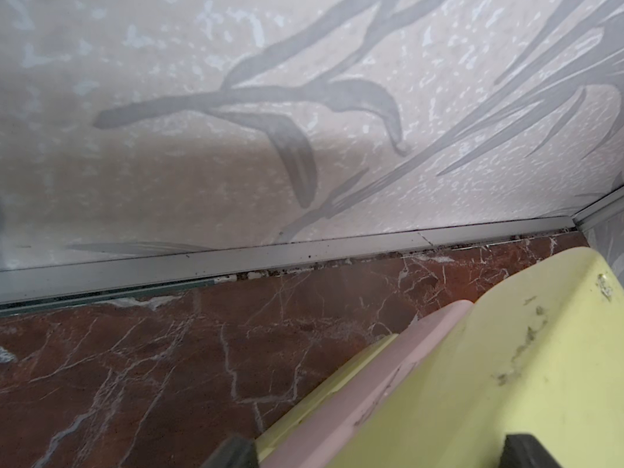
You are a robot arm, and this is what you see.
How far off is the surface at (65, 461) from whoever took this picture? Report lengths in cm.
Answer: about 25.3 cm
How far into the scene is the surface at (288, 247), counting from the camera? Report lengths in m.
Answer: about 0.393 m
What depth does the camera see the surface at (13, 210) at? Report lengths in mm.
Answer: about 255 mm
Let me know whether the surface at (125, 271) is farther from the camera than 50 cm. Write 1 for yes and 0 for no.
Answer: 0
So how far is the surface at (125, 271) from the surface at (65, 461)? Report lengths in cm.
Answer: about 12.1 cm
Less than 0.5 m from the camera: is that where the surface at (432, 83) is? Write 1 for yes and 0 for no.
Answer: 1
